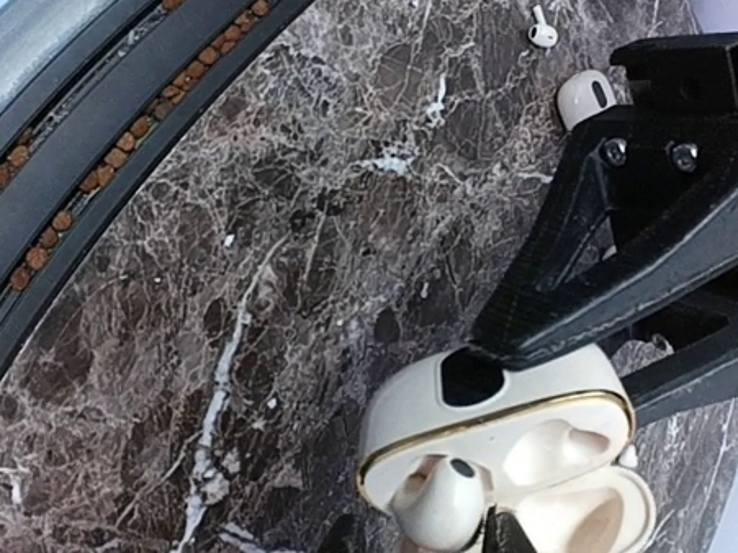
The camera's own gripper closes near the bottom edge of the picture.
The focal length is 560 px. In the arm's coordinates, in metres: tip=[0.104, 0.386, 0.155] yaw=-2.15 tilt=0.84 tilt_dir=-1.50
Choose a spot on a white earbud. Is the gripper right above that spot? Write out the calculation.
White earbud: pixel (441, 506)
Where the gripper would land: (425, 537)
Offset right in the image ≈ 0.001 m
Offset up in the image ≈ 0.007 m
Image right, in the arm's axes = (cos(yaw), sin(yaw)) = (cos(-2.15), sin(-2.15)) = (-0.547, -0.837)
Image up, in the arm's axes = (-sin(yaw), cos(yaw)) = (0.837, -0.547)
Move = offset right × image right + offset up × image up = 0.001 × (-0.547, -0.837) + 0.007 × (0.837, -0.547) = (0.005, -0.005) m
Target = tip + move = (0.104, 0.386) + (0.005, -0.005) = (0.109, 0.381) m
Length of the move = √(0.005² + (-0.005)²) = 0.007 m
Lined up (within 0.02 m)? 0.007 < 0.02, so yes
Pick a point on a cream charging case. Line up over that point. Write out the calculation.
Cream charging case: pixel (542, 440)
Where the gripper would land: (425, 537)
Offset right in the image ≈ 0.018 m
Offset up in the image ≈ 0.018 m
Image right, in the arm's axes = (cos(yaw), sin(yaw)) = (cos(-2.15), sin(-2.15)) = (-0.547, -0.837)
Image up, in the arm's axes = (-sin(yaw), cos(yaw)) = (0.837, -0.547)
Move = offset right × image right + offset up × image up = 0.018 × (-0.547, -0.837) + 0.018 × (0.837, -0.547) = (0.005, -0.025) m
Target = tip + move = (0.104, 0.386) + (0.005, -0.025) = (0.109, 0.361) m
Length of the move = √(0.005² + (-0.025)²) = 0.025 m
Already lined up (within 0.02 m)? 0.025 ≥ 0.02, so no
